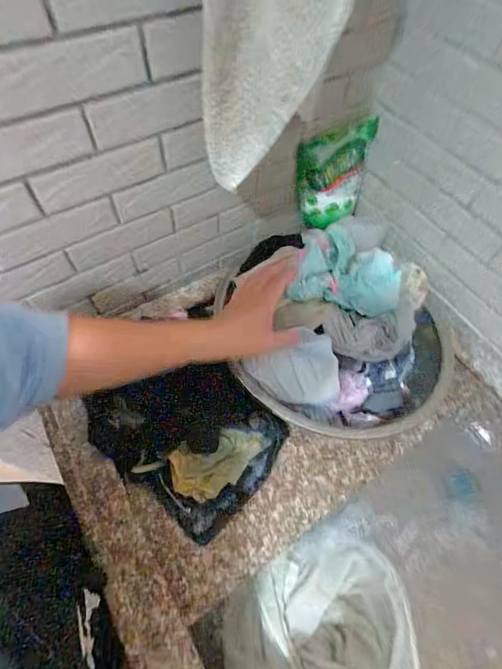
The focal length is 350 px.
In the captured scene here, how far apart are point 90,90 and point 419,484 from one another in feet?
2.426

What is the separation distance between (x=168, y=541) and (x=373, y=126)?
0.683 m

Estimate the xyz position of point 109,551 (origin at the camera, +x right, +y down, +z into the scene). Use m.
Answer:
(-0.164, 0.250, 0.407)

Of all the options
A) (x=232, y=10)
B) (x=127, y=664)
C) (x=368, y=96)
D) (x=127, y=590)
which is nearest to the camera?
(x=232, y=10)

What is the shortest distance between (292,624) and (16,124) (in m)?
0.670

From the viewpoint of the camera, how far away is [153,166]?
16.72 inches

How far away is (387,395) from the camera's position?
54.6cm

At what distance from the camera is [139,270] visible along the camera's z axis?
54.9cm

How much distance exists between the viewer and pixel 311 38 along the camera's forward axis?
0.949 ft

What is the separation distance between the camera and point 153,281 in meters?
0.584

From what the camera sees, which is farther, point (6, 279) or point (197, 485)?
point (197, 485)

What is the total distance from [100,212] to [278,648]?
61.4 centimetres

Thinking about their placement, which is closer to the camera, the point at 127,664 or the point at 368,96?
the point at 127,664

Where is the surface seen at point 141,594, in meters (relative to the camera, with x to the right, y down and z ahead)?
(-0.121, 0.290, 0.393)

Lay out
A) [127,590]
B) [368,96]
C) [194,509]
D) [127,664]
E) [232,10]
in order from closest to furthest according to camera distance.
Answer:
[232,10] → [127,664] → [127,590] → [194,509] → [368,96]

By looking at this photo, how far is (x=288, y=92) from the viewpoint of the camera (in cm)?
32.5

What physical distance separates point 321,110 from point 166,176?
264 mm

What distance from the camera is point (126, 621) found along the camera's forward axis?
37.3 cm

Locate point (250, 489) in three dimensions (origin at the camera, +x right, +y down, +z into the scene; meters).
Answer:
(0.000, 0.217, 0.494)

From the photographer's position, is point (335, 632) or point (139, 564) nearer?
point (139, 564)

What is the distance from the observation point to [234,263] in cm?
68.3

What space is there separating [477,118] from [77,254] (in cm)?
62.7

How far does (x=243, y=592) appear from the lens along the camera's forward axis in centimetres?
50.8
